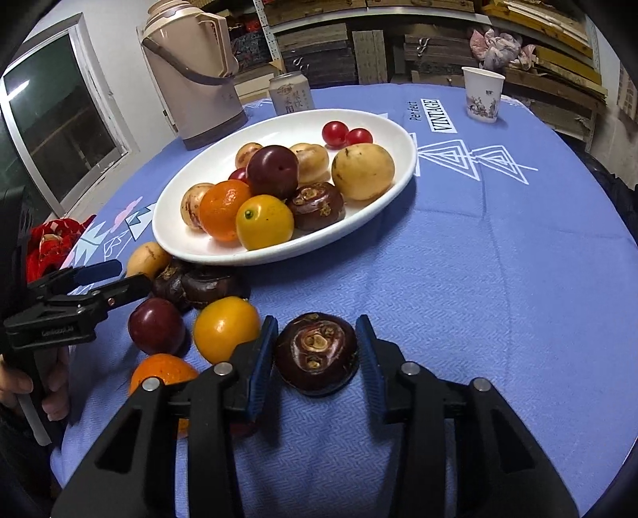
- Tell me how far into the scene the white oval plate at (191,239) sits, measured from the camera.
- Roughly 19.3 cm from the viewpoint.
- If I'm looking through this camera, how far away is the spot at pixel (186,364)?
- Around 10.4 cm.
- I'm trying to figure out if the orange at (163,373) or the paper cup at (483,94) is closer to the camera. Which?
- Pretty sure it's the orange.
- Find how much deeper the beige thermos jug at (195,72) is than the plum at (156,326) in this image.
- It's 17.6 cm deeper.
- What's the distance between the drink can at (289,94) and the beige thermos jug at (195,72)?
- My estimate is 19.5 cm.
